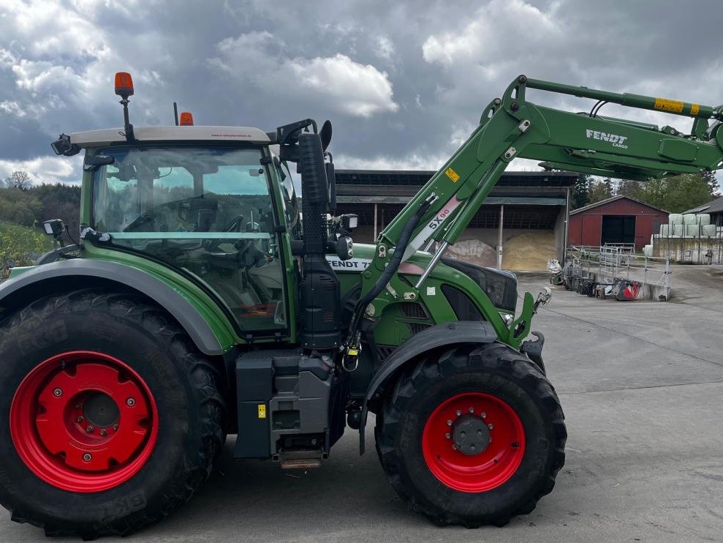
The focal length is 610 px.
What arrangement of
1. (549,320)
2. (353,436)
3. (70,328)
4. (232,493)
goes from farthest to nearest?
(549,320) > (353,436) > (232,493) > (70,328)

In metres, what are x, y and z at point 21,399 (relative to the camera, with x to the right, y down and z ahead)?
(-2.05, 0.77, 3.70)

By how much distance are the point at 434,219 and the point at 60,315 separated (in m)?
2.52

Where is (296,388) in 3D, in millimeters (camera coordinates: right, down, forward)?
(-407, 738, 3800)

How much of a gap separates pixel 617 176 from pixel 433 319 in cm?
186

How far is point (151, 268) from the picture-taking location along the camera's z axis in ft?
12.9

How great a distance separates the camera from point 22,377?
3.64 meters

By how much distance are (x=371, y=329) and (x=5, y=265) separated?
5578mm

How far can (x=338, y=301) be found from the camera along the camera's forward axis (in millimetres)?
4073

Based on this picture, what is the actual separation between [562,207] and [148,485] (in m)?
24.1

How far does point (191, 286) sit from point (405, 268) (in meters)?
1.49

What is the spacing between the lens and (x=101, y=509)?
363 centimetres

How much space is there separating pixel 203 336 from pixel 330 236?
113 centimetres

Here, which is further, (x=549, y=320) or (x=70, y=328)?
(x=549, y=320)

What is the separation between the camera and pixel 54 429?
12.3ft

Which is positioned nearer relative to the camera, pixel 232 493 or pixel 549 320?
pixel 232 493

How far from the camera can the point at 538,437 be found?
368 cm

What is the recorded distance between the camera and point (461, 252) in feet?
86.0

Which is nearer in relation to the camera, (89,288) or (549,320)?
(89,288)

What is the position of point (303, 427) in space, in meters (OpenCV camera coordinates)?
(-0.36, 0.97, 3.76)

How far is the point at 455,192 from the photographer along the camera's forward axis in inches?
175

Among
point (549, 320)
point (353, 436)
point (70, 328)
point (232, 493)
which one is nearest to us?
point (70, 328)

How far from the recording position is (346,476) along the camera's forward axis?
4.59 meters
